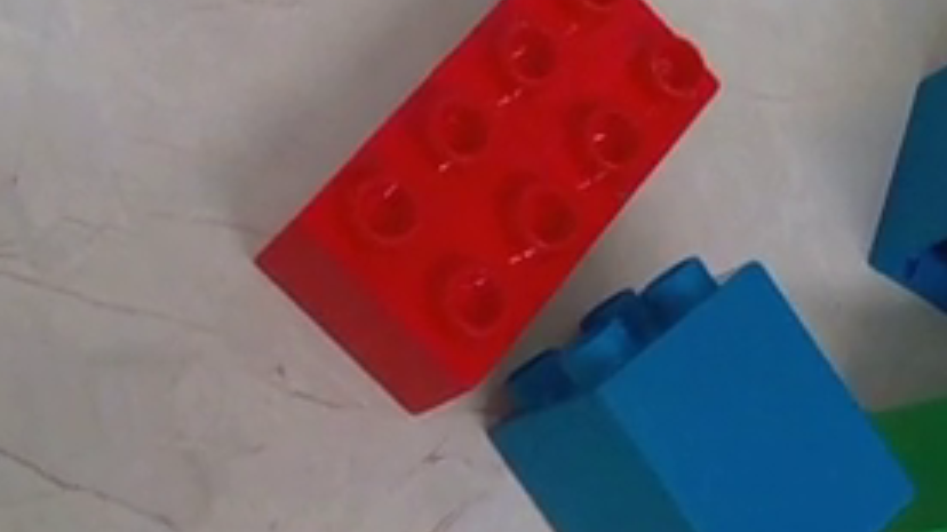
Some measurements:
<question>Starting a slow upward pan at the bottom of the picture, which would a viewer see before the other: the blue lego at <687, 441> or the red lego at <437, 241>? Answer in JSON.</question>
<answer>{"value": "the blue lego"}</answer>
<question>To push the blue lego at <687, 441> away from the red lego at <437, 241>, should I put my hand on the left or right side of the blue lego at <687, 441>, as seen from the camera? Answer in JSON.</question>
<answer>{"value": "left"}</answer>
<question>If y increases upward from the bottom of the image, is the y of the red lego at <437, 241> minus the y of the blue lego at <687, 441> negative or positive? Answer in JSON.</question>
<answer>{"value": "positive"}</answer>
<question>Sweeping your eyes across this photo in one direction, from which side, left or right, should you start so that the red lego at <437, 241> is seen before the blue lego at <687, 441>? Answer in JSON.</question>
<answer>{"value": "left"}</answer>
